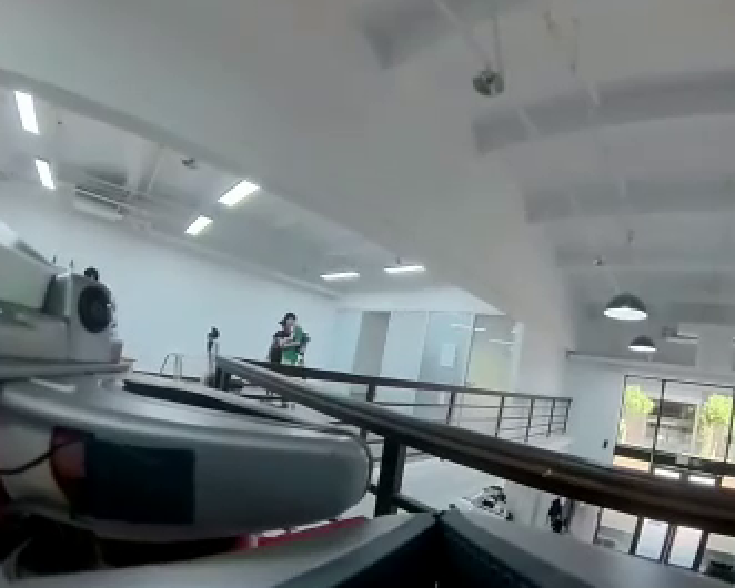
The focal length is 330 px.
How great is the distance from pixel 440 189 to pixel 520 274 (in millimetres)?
2110

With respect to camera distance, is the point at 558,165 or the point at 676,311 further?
the point at 676,311

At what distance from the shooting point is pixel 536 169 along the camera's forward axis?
380.8 centimetres

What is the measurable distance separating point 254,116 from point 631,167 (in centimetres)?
381.7

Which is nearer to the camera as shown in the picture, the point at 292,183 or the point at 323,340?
the point at 292,183

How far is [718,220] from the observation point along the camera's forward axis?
292.9 cm

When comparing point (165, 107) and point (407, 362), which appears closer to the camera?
point (165, 107)

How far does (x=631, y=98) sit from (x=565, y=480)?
136.85 inches

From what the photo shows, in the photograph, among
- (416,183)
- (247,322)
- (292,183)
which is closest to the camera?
(292,183)

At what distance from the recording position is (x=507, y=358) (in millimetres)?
5359

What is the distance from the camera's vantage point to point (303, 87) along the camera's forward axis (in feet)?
8.071

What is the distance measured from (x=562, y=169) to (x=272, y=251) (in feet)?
19.851

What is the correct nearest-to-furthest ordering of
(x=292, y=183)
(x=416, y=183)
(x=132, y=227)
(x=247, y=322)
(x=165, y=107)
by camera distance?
(x=165, y=107), (x=292, y=183), (x=416, y=183), (x=132, y=227), (x=247, y=322)

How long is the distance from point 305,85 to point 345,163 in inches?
26.76

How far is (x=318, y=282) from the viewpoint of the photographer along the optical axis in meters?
8.105

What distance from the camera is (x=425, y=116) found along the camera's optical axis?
10.516ft

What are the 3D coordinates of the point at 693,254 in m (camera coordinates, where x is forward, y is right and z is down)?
(3.650, 4.786, -0.821)

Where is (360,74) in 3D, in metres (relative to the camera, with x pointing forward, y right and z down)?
(2.699, -0.113, -1.854)

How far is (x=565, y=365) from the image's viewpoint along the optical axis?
6216 mm

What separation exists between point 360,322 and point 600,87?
6.275 metres

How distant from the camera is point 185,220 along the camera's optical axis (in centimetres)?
672.9

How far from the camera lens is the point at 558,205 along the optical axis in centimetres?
422.0

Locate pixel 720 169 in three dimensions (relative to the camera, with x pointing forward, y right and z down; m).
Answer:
(2.397, 3.664, -1.567)
